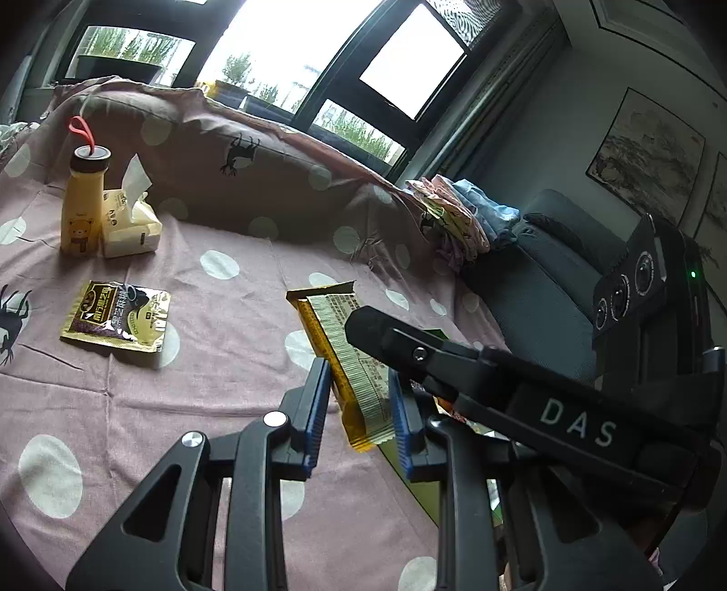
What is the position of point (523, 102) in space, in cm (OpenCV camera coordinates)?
(94.2, -115.5, 114.8)

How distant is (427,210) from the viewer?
837 millimetres

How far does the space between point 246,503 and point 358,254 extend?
635 mm

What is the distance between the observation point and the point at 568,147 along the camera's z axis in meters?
1.027

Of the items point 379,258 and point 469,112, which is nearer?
point 379,258

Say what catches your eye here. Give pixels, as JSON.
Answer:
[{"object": "dotted bedspread", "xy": [136, 409]}]

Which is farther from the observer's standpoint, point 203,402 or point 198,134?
point 198,134

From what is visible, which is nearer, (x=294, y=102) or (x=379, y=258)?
(x=379, y=258)

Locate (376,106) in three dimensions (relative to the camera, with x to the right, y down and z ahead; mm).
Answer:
(60, -946, 1149)

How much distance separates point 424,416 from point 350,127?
4.843ft

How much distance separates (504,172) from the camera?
129.1 centimetres

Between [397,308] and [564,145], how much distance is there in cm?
137.7

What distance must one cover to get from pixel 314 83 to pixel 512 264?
1.137 m

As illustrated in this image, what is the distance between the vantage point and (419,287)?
0.781 metres

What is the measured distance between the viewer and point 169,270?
30.7 cm

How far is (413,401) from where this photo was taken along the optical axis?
8.5cm

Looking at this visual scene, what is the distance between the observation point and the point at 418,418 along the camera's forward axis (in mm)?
76

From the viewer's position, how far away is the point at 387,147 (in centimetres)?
142.7
